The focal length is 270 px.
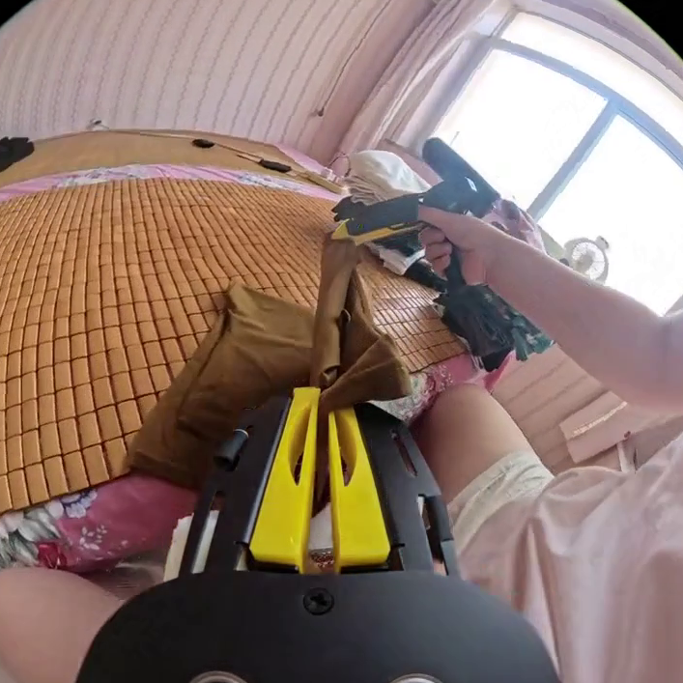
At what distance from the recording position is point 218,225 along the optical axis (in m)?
0.60

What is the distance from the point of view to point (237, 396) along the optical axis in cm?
32.0

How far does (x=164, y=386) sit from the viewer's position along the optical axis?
0.29m

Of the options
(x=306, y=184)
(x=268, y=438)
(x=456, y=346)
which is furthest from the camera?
(x=306, y=184)

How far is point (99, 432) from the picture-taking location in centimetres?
21.0

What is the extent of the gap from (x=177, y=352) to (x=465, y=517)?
420 mm

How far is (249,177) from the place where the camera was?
0.98 m

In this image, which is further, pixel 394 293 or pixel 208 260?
pixel 394 293

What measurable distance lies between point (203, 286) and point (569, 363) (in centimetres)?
173.9

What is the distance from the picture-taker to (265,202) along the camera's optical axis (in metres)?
0.83

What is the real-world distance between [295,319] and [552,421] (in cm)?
168.0

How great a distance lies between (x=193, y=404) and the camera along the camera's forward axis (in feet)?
0.93

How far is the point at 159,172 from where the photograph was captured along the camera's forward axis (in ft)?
2.39

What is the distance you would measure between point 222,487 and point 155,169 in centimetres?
112.7

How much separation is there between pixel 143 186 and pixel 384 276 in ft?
2.54

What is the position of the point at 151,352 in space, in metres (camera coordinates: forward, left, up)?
(0.307, 0.250, -0.005)

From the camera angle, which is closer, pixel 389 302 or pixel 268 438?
pixel 268 438

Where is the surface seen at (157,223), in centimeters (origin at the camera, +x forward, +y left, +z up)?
(51.0, 40.6, 28.4)

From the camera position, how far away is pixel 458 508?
27.1cm

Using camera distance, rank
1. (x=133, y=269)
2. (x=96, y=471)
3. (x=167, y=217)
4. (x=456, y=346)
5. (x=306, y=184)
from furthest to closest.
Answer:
(x=306, y=184) → (x=456, y=346) → (x=167, y=217) → (x=133, y=269) → (x=96, y=471)

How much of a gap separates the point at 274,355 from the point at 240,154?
1382mm

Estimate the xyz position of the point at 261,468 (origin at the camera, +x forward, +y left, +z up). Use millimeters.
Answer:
(74, 24, -38)

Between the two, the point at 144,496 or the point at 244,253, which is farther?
the point at 244,253
